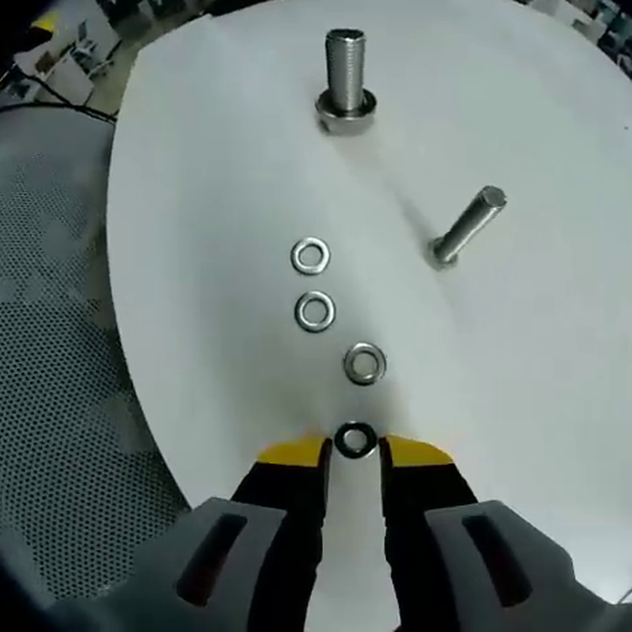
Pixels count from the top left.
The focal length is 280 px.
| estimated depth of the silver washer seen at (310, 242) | 0.135 metres |
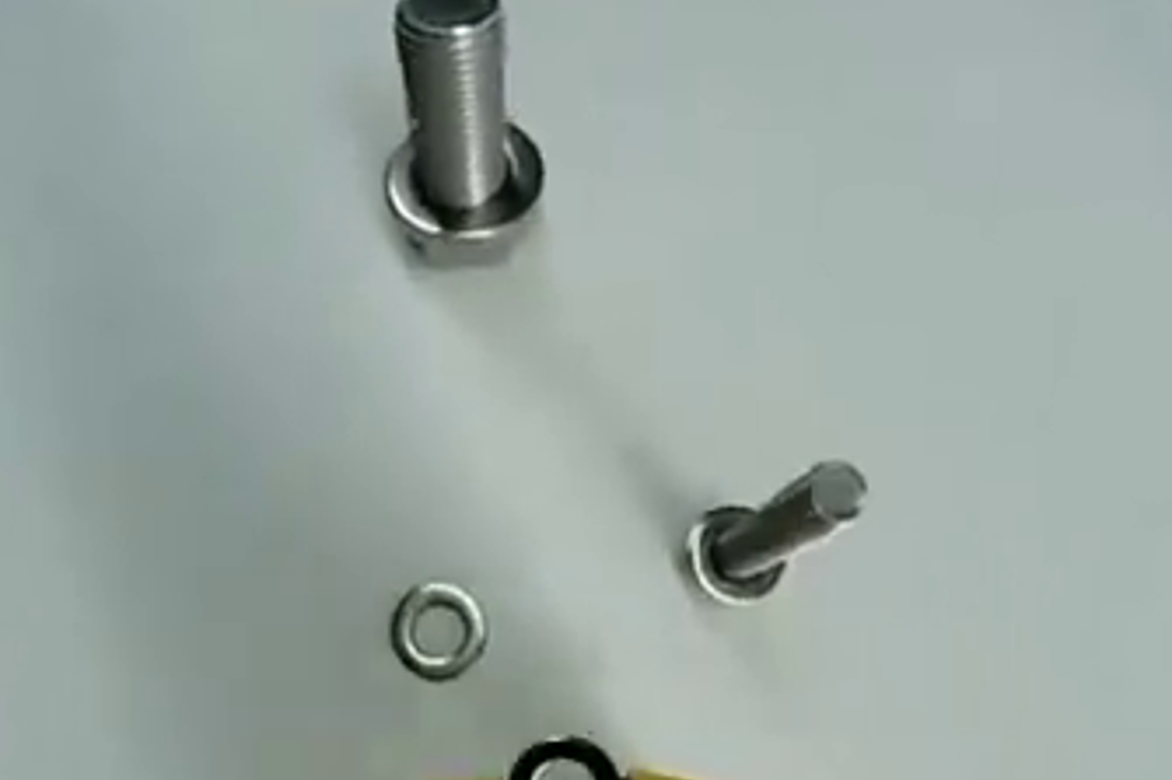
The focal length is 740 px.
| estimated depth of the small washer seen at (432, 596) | 0.151 metres |
